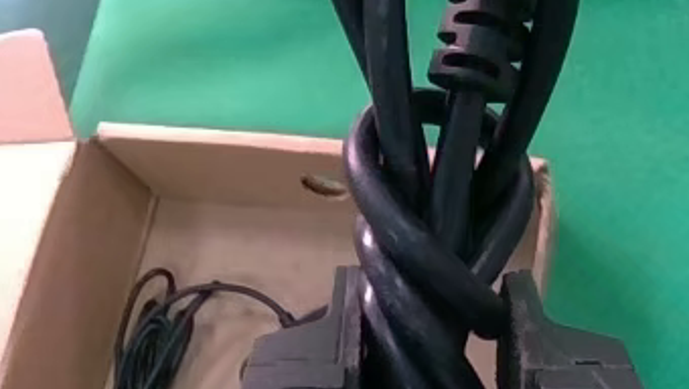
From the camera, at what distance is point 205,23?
41.5 cm

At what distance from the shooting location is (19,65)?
368 millimetres

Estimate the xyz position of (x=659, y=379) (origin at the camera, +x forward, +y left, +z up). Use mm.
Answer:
(298, -110, -65)

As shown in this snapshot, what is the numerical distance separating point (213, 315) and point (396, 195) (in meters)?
0.217

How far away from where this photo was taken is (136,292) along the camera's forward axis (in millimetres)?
358

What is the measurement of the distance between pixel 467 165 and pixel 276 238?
21.5 cm

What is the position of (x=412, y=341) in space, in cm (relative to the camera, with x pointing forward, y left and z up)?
(13.8, -1.1, -2.3)

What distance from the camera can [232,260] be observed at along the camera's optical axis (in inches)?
13.94

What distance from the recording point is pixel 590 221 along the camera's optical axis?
329mm

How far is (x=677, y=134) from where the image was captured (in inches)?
13.17

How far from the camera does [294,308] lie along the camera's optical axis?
13.33 inches

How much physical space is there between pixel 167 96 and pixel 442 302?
288 millimetres

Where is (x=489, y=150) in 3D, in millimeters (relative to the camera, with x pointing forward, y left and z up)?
(150, -25, 7)

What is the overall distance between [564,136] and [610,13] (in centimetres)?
5.8

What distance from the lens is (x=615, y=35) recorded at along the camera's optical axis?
14.13 inches

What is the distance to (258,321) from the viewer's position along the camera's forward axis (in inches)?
13.39

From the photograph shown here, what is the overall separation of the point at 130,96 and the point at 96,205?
0.260 ft
